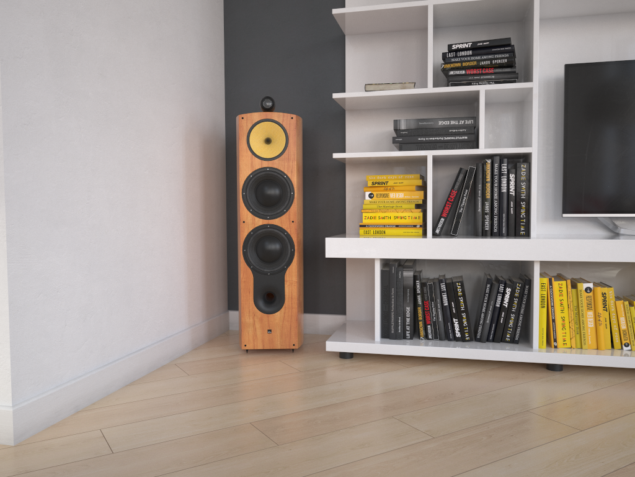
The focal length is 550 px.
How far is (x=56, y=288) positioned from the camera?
1.61 meters

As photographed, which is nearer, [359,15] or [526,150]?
[526,150]

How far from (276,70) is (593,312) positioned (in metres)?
1.78

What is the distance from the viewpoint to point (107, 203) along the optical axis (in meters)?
1.84

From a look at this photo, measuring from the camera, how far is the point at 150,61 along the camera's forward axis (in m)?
2.10

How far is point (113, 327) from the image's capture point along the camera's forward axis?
1.88 m

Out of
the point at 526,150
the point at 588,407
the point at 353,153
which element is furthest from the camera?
the point at 353,153

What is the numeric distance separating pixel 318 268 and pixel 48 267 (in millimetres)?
1376

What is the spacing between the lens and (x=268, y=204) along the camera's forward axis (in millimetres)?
2313

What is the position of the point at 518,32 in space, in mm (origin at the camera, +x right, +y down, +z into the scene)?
(885, -904, 2419)

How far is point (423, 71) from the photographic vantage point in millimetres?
2523

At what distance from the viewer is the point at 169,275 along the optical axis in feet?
7.38

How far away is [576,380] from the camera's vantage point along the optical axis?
1.96m

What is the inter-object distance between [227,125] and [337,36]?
0.69 metres

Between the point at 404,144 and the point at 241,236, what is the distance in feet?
2.56

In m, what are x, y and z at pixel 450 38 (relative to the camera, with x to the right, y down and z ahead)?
(0.60, -0.90, 2.49)

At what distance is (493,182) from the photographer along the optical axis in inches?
87.6

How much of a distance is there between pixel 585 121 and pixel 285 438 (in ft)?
5.73

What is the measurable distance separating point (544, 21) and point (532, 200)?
839 millimetres

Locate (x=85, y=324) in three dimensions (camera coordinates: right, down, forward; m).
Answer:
(-0.73, 0.27, 1.73)

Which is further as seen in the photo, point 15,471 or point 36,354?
point 36,354

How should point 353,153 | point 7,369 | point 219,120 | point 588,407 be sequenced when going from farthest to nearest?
point 219,120 > point 353,153 > point 588,407 > point 7,369

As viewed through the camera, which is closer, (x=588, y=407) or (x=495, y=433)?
(x=495, y=433)
